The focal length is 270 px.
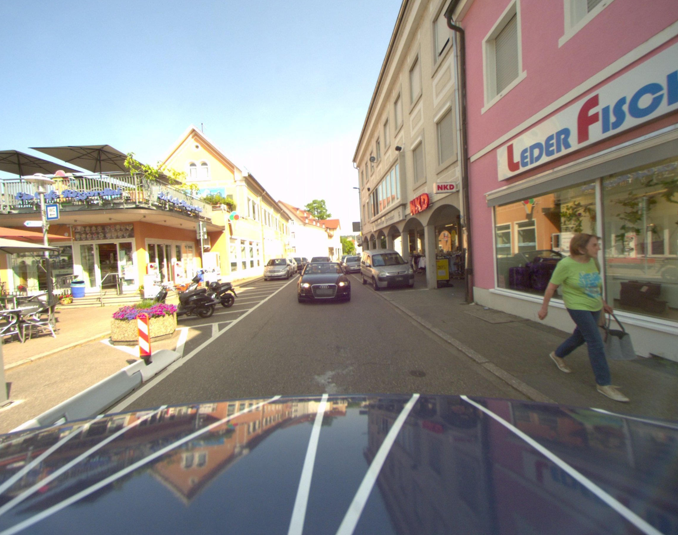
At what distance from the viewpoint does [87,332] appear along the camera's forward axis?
266 inches

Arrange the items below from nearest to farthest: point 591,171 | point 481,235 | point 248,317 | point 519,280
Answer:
1. point 591,171
2. point 519,280
3. point 481,235
4. point 248,317

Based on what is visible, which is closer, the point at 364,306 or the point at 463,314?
the point at 463,314

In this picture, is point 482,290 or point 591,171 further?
point 482,290

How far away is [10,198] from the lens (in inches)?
385

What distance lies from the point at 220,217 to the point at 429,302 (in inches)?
542

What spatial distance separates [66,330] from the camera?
7.16 metres

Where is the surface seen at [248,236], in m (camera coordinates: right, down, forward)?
(-7.53, -2.57, 21.72)

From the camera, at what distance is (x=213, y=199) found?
1655 centimetres

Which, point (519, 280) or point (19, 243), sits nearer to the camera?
point (519, 280)

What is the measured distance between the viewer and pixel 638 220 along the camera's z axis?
4.37 m

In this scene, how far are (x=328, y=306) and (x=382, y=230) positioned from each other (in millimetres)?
10721

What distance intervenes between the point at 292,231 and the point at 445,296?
52.3m

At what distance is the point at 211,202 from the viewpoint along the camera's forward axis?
16.5 m

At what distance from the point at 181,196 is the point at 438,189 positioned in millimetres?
11961

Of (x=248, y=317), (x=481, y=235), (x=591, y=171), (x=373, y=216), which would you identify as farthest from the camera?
(x=373, y=216)

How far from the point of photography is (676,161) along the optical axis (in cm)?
309

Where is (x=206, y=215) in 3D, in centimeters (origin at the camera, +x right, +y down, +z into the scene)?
(-805, -313, 1574)

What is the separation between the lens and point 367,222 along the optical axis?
24.0 meters

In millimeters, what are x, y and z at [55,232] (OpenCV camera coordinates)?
(-11846, -1434, 10579)

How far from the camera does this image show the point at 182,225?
12.5 metres

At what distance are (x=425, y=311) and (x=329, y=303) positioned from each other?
3303 mm

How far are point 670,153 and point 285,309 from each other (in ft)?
26.7
